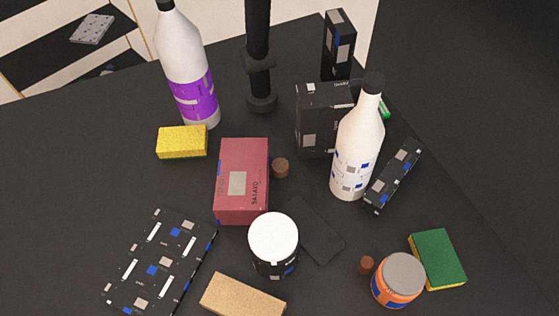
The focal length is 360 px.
estimated depth of the box seen at (x=242, y=180) = 691 mm.
foreground pick, the cylinder seen at (x=280, y=167) vs pixel (x=365, y=151) = Pixel (x=365, y=151).
point-to-point distance the phone seen at (x=313, y=231)–pixel (x=237, y=172) = 184 mm.
pixel (x=0, y=16) observed depth = 1479 mm.
the phone seen at (x=313, y=231) depth (from camera) = 695 mm.
camera-to-pixel (x=529, y=10) distance = 708 mm.
depth to pixel (x=237, y=172) = 702 mm.
pixel (x=168, y=251) observed depth = 676 mm.
